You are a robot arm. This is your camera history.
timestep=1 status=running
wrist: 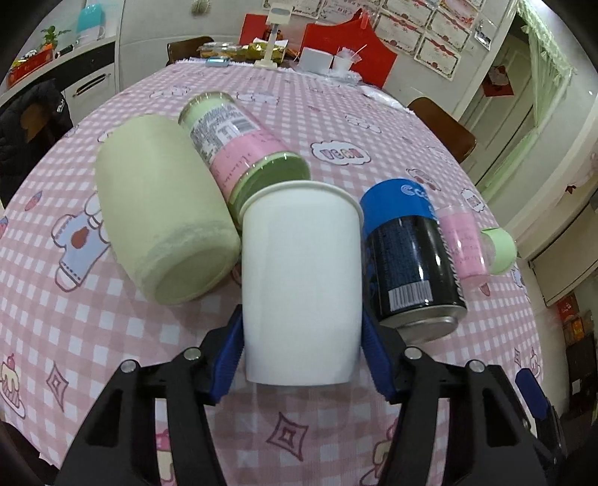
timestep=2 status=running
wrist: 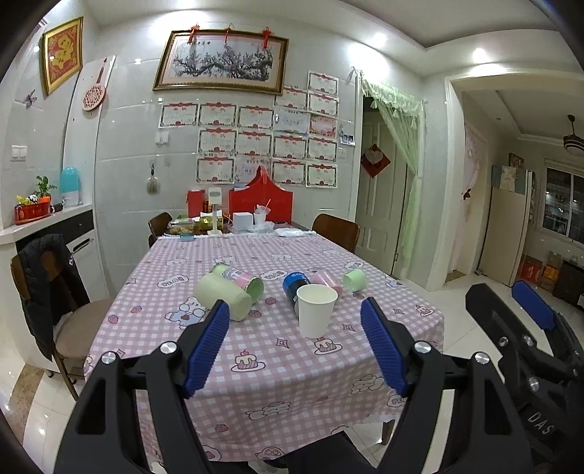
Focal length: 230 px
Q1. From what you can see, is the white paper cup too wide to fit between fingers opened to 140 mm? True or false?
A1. false

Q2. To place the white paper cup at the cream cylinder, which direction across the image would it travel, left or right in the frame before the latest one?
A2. left

